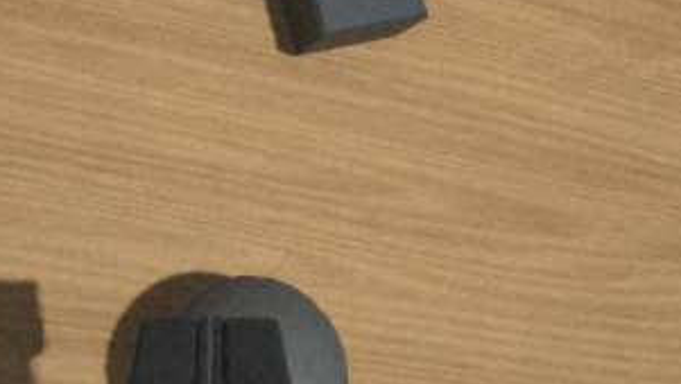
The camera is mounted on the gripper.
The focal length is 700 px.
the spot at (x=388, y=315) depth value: 25.9 centimeters.
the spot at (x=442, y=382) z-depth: 26.6 centimeters.
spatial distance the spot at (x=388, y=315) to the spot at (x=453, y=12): 12.0 centimeters.
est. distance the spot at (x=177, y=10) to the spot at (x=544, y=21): 15.3 centimeters.
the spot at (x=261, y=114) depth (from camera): 24.5 centimeters.
